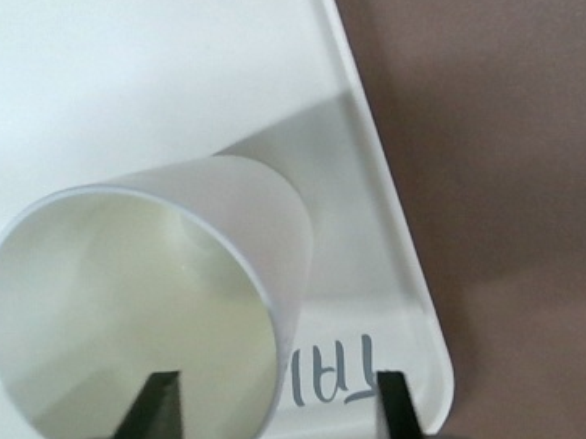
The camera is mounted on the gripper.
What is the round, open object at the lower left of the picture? A white cup
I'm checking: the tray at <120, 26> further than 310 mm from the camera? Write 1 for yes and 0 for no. 0
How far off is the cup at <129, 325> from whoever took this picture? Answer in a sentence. The distance between the camera and the cup at <129, 325> comes out to 199 mm.
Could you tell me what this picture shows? A white cup sits on a white tray with dark lettering near its corner, on a brown surface, with the dark tips of a gripper at the bottom edge.
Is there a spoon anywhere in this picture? No, there isn't.
